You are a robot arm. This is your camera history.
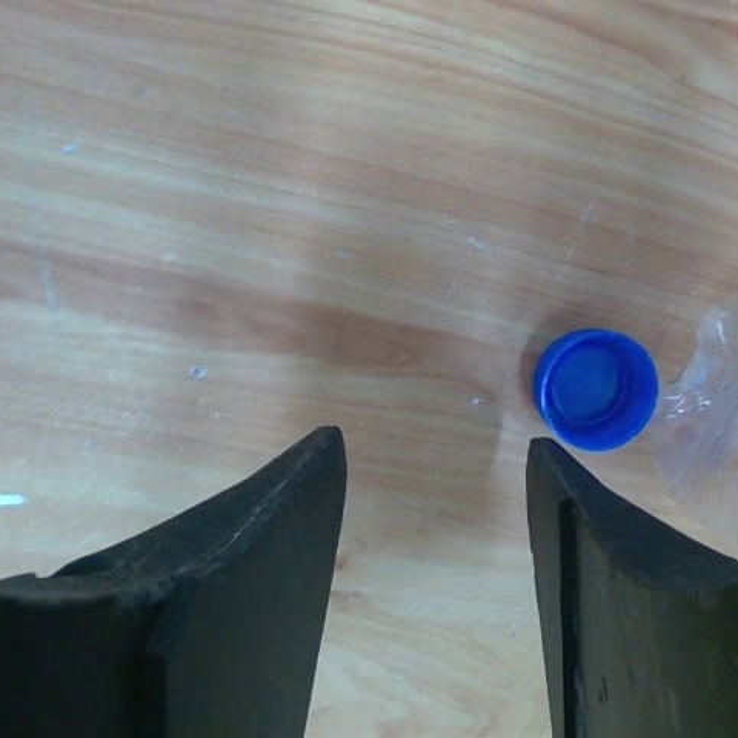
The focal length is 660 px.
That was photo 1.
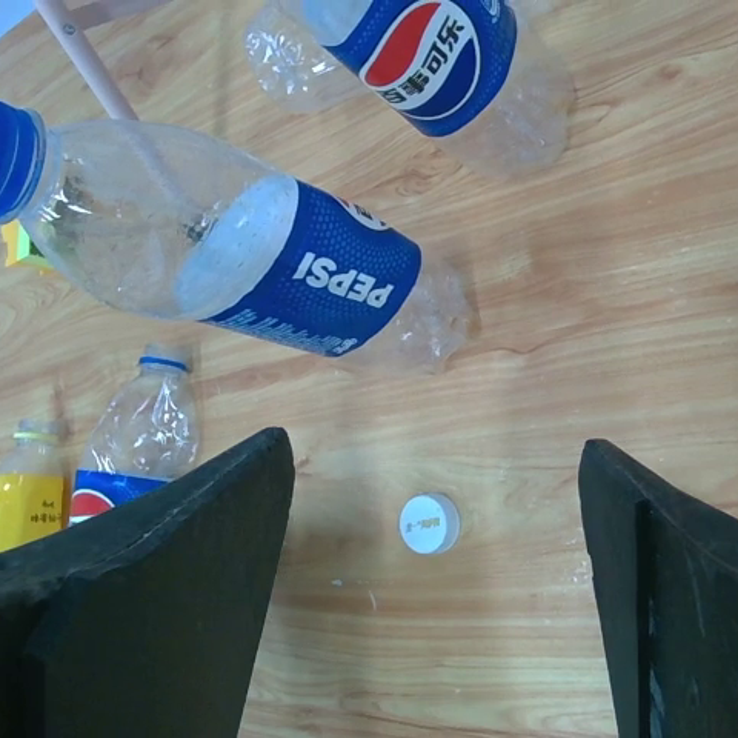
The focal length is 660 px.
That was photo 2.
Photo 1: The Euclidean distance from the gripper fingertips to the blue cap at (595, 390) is 5.0 centimetres.
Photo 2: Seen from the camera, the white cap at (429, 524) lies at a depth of 33.0 centimetres.
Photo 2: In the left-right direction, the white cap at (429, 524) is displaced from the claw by 0.9 centimetres left.
